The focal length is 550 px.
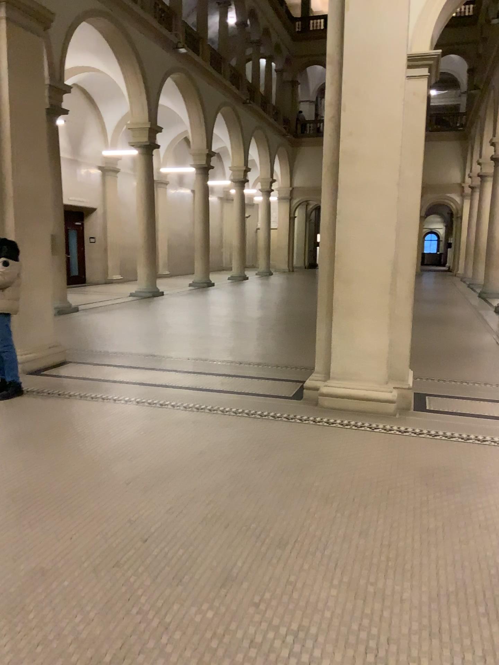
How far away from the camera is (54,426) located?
15.1 feet

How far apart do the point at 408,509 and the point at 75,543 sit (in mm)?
1877

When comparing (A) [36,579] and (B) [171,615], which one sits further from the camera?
(A) [36,579]

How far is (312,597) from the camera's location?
2434 millimetres

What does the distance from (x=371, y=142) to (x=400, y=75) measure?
1.92ft

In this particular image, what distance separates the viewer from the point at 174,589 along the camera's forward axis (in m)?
2.47

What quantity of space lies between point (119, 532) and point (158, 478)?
696 millimetres

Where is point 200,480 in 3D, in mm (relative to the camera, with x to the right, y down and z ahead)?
(-315, 1014, 3600)

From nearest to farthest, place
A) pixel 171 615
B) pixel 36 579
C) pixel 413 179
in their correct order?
pixel 171 615 < pixel 36 579 < pixel 413 179

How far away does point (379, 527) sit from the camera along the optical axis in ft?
9.98

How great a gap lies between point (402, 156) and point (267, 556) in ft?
11.9

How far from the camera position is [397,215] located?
495 centimetres

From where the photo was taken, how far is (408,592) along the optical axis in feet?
8.14

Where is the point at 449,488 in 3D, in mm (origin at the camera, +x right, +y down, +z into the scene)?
(1289, 1046, 3537)

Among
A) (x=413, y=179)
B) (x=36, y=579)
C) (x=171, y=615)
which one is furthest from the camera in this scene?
(x=413, y=179)

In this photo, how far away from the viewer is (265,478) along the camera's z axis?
3656 mm

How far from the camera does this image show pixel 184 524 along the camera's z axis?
304 centimetres

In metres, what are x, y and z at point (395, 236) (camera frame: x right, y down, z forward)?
(1.32, -0.80, 4.97)

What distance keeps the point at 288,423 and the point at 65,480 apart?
197 centimetres

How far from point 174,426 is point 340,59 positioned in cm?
348

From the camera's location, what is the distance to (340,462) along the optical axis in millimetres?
3924

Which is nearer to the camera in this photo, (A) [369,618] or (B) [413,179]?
(A) [369,618]
